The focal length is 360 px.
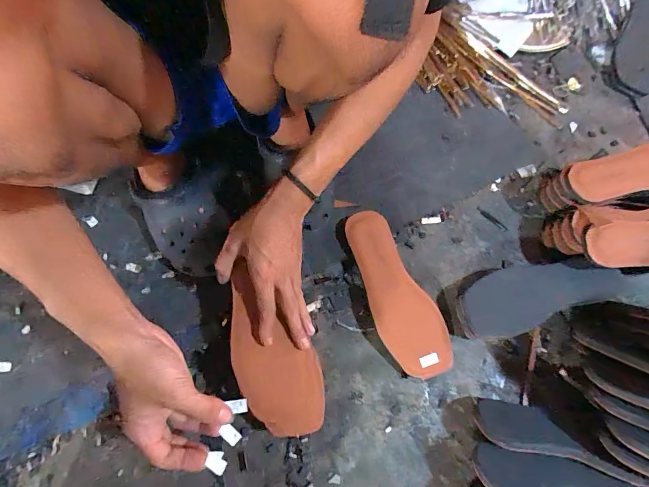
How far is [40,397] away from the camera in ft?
1.505

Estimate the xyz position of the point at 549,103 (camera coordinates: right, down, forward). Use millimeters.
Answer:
(419, -261, 664)

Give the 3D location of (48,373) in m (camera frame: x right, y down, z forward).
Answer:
(-0.361, 0.171, 0.467)

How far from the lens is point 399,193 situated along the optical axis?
572mm

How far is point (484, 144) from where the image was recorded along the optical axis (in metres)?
0.615

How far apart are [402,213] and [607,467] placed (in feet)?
1.286

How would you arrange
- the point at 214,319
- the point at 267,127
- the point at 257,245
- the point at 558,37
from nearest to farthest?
the point at 257,245 → the point at 267,127 → the point at 214,319 → the point at 558,37

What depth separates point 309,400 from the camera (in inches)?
16.93

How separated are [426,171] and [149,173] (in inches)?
16.69

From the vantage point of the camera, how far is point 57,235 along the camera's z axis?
32.8 cm

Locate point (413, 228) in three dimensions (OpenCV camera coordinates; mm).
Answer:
(142, -23, 566)

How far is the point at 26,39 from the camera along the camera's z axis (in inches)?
6.72

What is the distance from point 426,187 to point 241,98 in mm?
331

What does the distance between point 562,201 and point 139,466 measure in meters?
0.696

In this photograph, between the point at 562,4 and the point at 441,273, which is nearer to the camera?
the point at 441,273

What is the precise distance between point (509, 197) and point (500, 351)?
0.256 metres

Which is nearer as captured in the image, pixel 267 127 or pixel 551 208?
pixel 267 127

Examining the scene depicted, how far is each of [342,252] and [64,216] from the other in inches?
13.35

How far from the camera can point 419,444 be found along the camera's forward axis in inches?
17.95

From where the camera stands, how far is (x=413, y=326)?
0.487m

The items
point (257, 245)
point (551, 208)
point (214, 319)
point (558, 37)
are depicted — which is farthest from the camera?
point (558, 37)

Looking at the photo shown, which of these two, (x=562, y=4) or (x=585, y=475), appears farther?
(x=562, y=4)

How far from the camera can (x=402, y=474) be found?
17.42 inches
